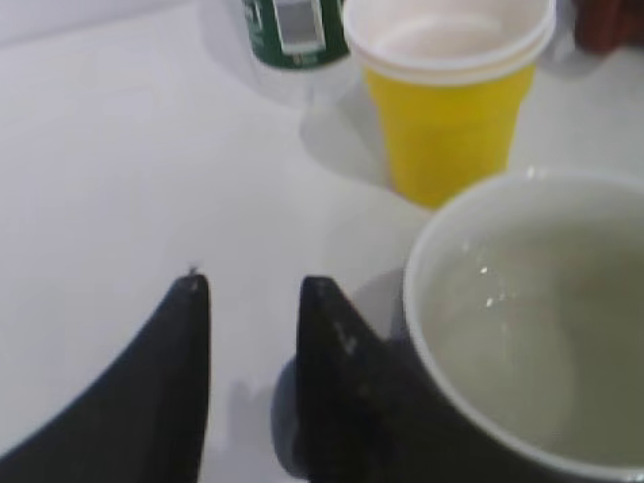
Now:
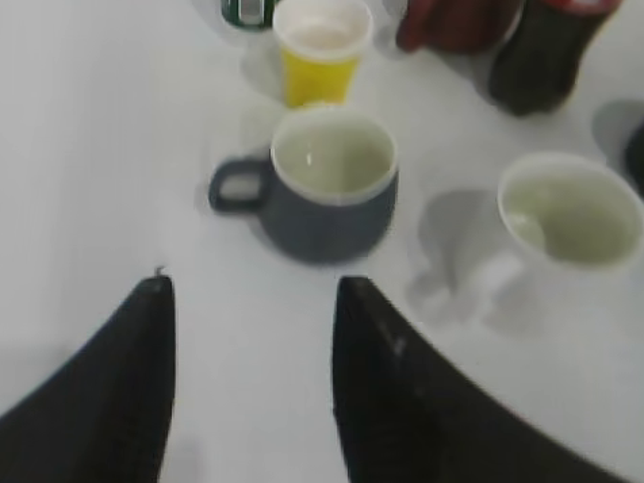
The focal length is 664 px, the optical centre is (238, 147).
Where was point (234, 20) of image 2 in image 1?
[275, 58]
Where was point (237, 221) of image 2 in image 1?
hidden
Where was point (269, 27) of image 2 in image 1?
[340, 51]
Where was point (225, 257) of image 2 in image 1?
out of view
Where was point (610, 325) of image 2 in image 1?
out of view
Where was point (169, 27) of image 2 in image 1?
[175, 92]
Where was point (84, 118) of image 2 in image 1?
[32, 267]
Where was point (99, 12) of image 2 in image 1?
[67, 90]
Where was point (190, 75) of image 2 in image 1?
[213, 161]
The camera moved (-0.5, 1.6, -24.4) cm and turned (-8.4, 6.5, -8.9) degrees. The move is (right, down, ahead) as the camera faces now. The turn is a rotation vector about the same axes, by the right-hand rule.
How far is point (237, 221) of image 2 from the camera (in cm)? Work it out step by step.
In image 1: hidden, so can't triangulate
Estimated depth ≈ 46.5 cm
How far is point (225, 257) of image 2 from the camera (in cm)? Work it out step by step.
In image 1: out of view, so can't triangulate
Estimated depth ≈ 44.7 cm
